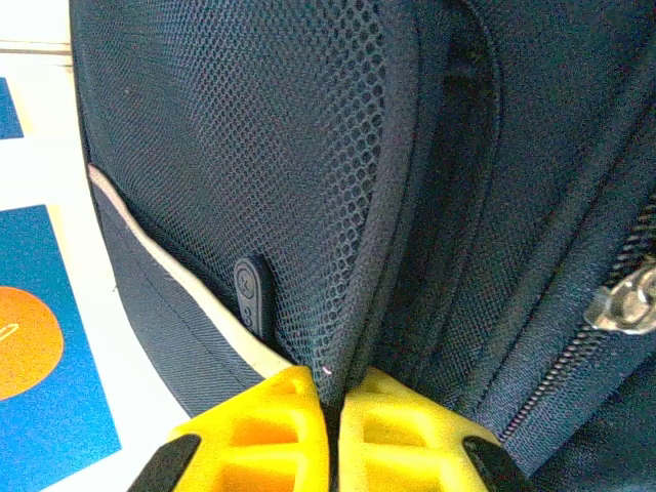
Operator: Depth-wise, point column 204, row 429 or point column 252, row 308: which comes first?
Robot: Point column 204, row 429.
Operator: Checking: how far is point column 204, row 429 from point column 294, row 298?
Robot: Approx. 0.039 metres.
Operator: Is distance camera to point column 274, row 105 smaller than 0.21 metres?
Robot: Yes.
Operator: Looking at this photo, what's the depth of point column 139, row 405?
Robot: Approx. 0.659 metres.
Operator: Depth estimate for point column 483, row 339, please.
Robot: Approx. 0.095 metres.
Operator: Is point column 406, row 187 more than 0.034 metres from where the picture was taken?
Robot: Yes.
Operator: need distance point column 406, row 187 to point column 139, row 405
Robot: Approx. 0.724 metres.
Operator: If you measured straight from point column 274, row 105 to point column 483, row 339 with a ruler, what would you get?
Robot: Approx. 0.073 metres.
